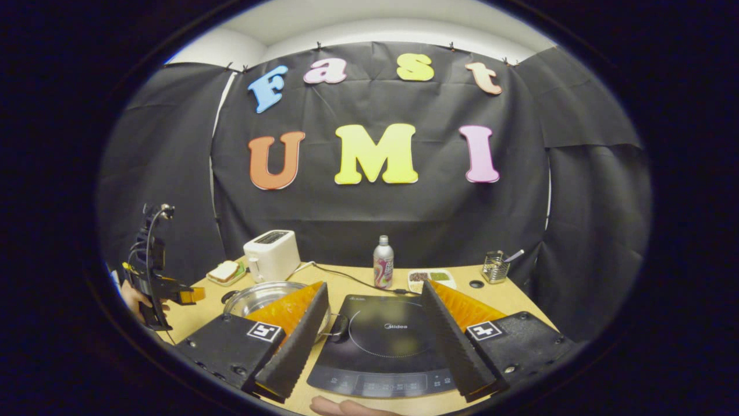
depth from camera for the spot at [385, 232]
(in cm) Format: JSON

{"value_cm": 83.5}

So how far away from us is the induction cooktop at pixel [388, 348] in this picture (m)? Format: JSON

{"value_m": 0.270}

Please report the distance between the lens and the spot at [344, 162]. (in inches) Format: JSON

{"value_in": 32.1}

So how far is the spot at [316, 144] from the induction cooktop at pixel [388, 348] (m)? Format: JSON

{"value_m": 0.887}

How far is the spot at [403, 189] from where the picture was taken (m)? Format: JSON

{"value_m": 0.803}

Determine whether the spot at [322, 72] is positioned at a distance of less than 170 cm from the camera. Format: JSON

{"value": true}

